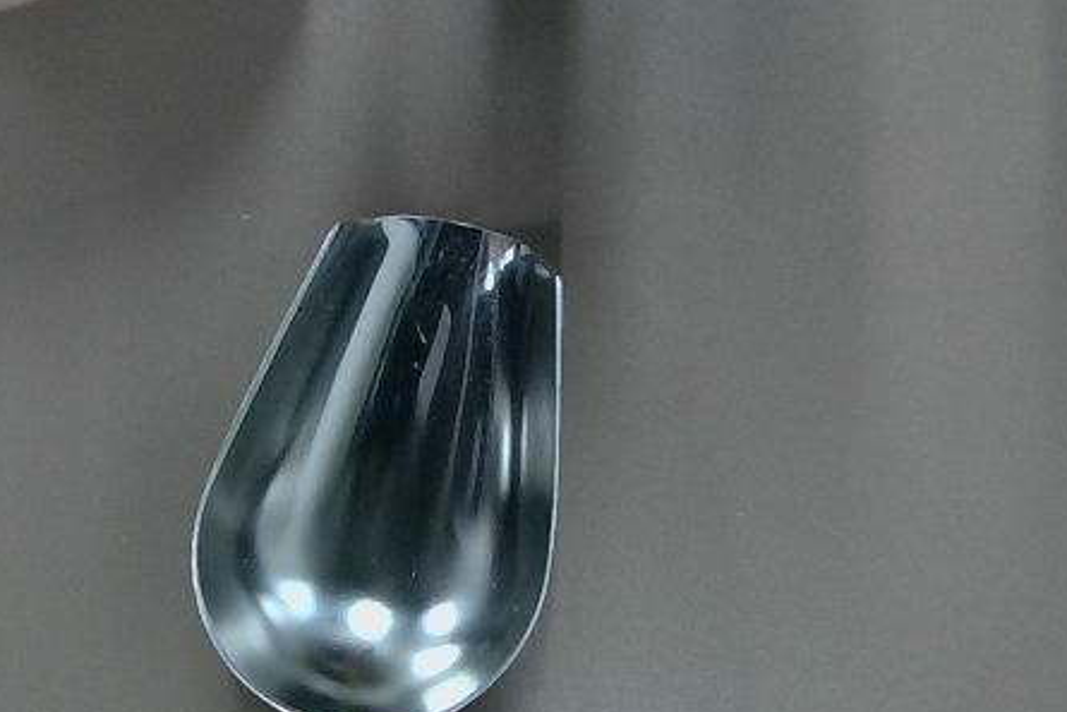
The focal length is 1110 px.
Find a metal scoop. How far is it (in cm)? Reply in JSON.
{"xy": [377, 511], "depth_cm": 30.2}
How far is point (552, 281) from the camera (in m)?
0.32
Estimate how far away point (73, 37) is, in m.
0.35
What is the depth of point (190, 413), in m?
0.34
